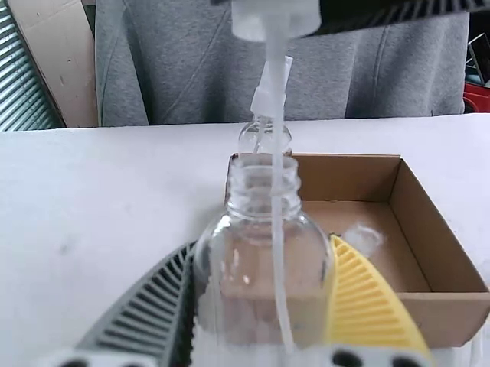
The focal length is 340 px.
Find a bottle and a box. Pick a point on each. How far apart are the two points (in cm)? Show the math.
Bottle: at (233, 274), depth ≈ 9.6 cm
Box: at (371, 190), depth ≈ 32.4 cm
Offset across the image ≈ 12.2 cm
Depth offset = 32.4 - 9.6 = 22.8 cm
Total distance = sqrt(offset across the image^2 + depth offset^2) = sqrt(12.2^2 + 22.8^2) = 25.9 cm
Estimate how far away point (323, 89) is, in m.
0.46
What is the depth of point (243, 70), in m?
0.45
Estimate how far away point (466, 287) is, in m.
0.21
